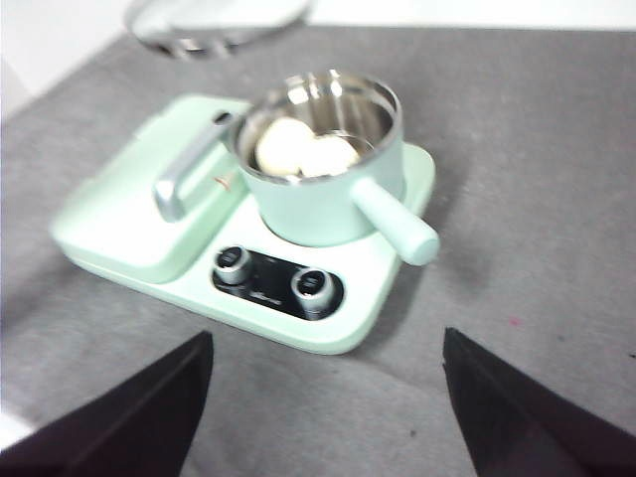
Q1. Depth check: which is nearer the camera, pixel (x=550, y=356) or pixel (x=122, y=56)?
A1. Pixel (x=550, y=356).

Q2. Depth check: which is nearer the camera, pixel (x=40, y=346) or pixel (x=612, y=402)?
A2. Pixel (x=612, y=402).

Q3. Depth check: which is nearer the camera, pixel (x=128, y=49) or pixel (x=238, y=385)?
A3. Pixel (x=238, y=385).

